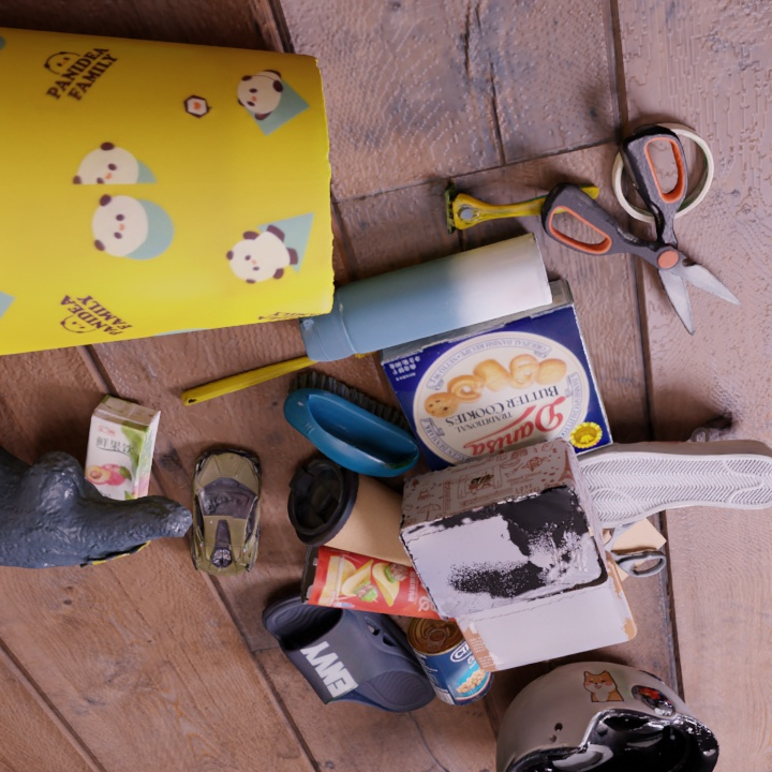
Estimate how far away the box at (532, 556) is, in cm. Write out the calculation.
Opposite edges: (478, 458), (543, 661)
Physical span across the view ≈ 21.2 cm
Span in the image = √((543 - 478)² + (661 - 458)²) = 213 px
Focal length ≈ 980 px
Depth = focal length × physical span / span in the image = 980 × 21.2 / 213 = 97.5 cm
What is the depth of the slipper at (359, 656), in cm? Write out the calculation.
Opposite edges: (267, 631), (429, 680)
Physical span across the view ≈ 19.4 cm
Span in the image = √((429 - 267)² + (680 - 631)²) = 169 px
Depth = focal length × physical span / span in the image = 980 × 19.4 / 169 = 112.5 cm
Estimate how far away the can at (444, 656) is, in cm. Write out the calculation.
Opposite edges: (413, 618), (474, 701)
Physical span across the view ≈ 12.0 cm
Span in the image = √((474 - 413)² + (701 - 618)²) = 103 px
Depth = focal length × physical span / span in the image = 980 × 12.0 / 103 = 114.2 cm
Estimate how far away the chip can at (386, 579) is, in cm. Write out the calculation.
Opposite edges: (302, 599), (451, 617)
Physical span across the view ≈ 16.2 cm
Span in the image = √((451 - 302)² + (617 - 599)²) = 150 px
Depth = focal length × physical span / span in the image = 980 × 16.2 / 150 = 105.8 cm
